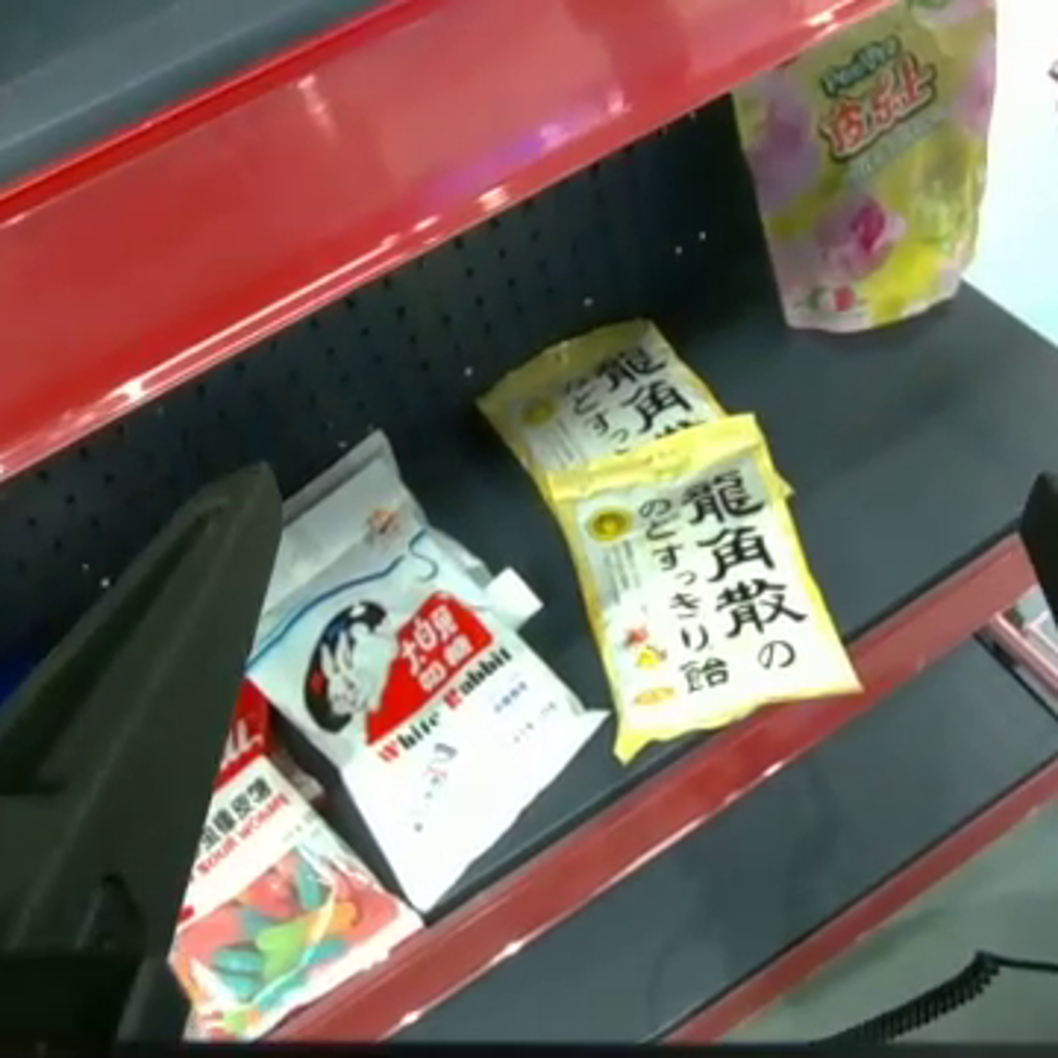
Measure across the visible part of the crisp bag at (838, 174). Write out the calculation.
Physical size ≈ 15.0 cm
Endpoints: (755, 195), (987, 139)
Apparent size = √((987 - 755)² + (195 - 139)²) = 239 px
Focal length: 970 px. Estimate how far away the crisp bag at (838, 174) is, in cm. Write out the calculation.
Distance = focal length × physical size / apparent size = 970 × 15.0 / 239 = 60.9 cm
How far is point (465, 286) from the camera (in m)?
0.610
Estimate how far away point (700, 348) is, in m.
0.662
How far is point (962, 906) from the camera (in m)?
0.928
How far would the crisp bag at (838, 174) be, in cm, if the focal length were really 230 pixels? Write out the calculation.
Distance = focal length × physical size / apparent size = 230 × 15.0 / 239 = 14.4 cm
